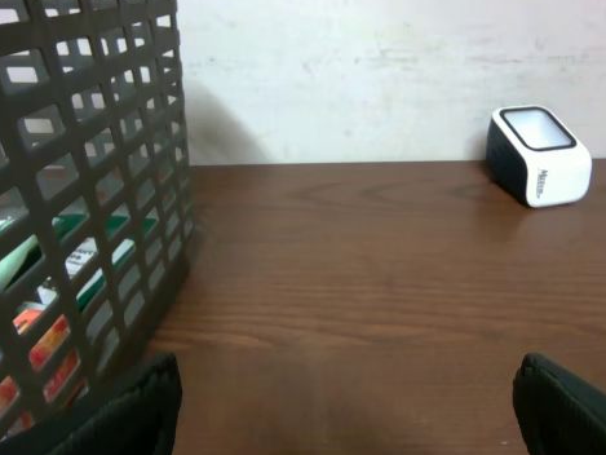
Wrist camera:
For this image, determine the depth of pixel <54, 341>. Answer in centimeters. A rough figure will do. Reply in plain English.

22 centimeters, roughly.

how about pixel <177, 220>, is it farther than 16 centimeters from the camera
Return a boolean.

true

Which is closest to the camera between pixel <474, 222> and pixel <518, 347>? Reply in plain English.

Pixel <518, 347> is nearer.

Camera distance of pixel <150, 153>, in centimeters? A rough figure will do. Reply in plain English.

That's 30 centimeters.

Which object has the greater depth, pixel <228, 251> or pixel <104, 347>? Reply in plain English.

That would be pixel <228, 251>.

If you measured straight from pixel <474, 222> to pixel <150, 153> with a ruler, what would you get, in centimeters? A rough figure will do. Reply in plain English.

Best guess: 34 centimeters.

